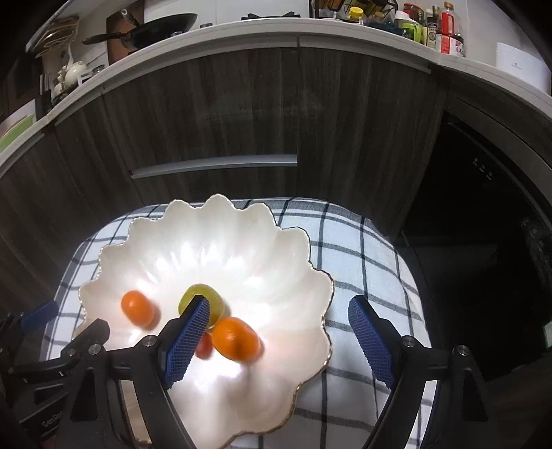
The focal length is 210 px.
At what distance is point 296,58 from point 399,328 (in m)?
0.55

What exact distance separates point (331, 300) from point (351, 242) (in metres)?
0.14

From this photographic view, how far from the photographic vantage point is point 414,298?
0.720 feet

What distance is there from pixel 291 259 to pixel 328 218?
0.411 ft

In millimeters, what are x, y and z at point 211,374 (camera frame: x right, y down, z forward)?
(-68, 137, 176)

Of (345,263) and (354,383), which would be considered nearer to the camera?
(354,383)

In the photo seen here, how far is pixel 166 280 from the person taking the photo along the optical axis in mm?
250

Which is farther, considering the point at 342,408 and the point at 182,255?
the point at 182,255

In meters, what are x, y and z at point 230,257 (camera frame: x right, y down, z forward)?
(-0.060, 0.023, 0.264)

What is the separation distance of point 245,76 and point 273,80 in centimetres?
7.0

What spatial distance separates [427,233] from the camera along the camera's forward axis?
53.6 cm

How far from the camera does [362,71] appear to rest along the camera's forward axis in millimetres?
364

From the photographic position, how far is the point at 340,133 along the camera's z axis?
0.50m

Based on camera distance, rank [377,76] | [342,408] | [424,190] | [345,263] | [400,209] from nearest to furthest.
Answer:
1. [342,408]
2. [345,263]
3. [377,76]
4. [424,190]
5. [400,209]

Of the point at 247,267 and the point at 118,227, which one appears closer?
the point at 247,267

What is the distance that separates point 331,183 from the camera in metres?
0.63

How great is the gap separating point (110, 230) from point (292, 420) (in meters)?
0.43

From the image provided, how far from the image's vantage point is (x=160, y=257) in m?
0.26

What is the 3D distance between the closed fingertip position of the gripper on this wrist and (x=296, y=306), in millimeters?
78

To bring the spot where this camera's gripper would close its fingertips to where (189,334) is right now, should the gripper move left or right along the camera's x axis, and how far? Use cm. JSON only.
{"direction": "left", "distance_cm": 4.2}

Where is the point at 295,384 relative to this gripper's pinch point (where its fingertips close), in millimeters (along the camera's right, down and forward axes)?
(11, 74, 4)

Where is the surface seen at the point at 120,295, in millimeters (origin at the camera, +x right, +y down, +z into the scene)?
(-204, 74, 212)

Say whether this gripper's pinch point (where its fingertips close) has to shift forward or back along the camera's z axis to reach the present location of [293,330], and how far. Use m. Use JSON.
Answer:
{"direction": "forward", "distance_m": 0.059}

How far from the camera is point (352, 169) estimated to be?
1.918 ft

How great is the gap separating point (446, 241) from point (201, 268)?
24.69 inches

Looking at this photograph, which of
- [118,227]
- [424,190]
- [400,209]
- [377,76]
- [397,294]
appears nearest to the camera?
[397,294]

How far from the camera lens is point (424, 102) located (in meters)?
0.39
